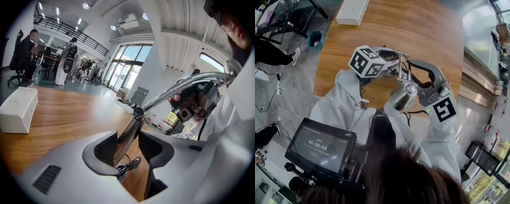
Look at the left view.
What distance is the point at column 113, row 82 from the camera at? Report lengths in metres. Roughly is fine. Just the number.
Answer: 4.88
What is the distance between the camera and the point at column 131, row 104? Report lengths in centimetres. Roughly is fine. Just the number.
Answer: 335
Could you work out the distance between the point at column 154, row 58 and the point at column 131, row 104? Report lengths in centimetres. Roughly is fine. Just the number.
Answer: 303
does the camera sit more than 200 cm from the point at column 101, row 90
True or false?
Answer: True
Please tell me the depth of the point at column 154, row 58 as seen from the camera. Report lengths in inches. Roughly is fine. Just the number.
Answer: 113
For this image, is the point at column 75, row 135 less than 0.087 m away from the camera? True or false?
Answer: False
